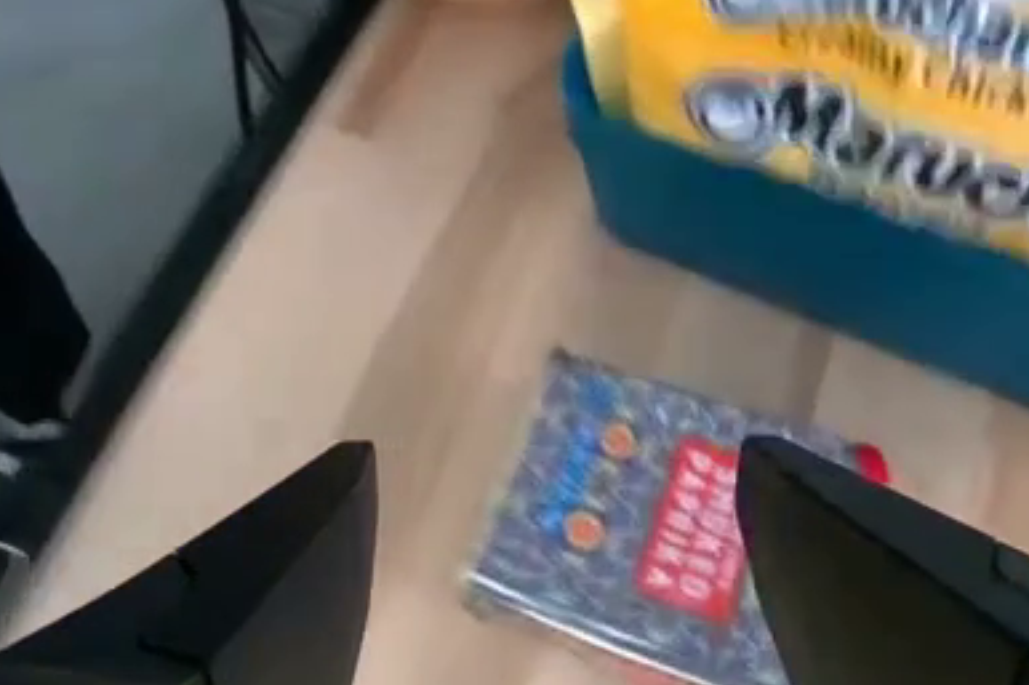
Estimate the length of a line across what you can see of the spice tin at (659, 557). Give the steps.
Actual size ~ 6.1 cm
Edges: (627, 657), (712, 401)
Size in the image = sqrt((712 - 627)**2 + (657 - 401)**2) = 270 px
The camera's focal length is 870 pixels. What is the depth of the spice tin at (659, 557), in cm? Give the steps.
Depth = focal length * actual size / size in the image = 870 * 6.1 / 270 = 19.7 cm
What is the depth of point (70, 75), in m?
1.46
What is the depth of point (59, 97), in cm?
143.9
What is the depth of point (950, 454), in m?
0.23
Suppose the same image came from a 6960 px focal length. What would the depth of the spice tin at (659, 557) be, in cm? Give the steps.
Depth = focal length * actual size / size in the image = 6960 * 6.1 / 270 = 157.2 cm
